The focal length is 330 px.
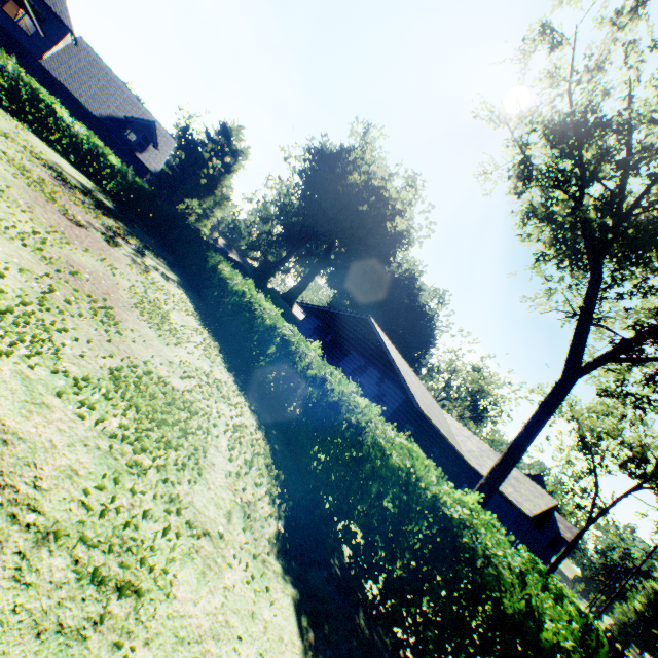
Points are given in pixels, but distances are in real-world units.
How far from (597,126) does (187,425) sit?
55.9 ft

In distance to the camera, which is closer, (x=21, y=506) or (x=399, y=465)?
(x=21, y=506)

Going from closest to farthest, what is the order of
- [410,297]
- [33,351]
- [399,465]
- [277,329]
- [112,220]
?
[33,351] → [399,465] → [277,329] → [112,220] → [410,297]

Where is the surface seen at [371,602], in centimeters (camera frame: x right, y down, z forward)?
(86, 551, 661)

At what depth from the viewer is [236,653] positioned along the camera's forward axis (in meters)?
4.04

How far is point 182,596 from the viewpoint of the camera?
386 centimetres

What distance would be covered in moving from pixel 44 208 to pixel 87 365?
8.11m

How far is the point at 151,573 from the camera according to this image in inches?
144

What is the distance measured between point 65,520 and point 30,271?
477 cm

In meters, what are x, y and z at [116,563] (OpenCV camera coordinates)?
(-2.20, 2.43, 3.41)

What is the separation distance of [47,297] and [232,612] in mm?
5582

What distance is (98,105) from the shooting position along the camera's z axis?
29.1 metres

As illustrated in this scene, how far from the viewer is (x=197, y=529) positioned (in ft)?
14.7

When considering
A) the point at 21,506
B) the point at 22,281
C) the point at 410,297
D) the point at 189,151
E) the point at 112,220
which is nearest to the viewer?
the point at 21,506

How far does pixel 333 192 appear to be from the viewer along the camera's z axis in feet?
151

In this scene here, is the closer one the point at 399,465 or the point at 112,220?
the point at 399,465

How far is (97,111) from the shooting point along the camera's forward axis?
94.5 ft

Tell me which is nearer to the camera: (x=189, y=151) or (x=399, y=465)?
(x=399, y=465)

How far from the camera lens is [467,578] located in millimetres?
5828

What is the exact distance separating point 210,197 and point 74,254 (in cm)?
6848

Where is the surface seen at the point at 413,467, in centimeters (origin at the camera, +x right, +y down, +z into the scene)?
(190, 309, 736)

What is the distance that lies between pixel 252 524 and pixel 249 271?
129ft

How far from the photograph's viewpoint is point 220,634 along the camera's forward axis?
4.00m
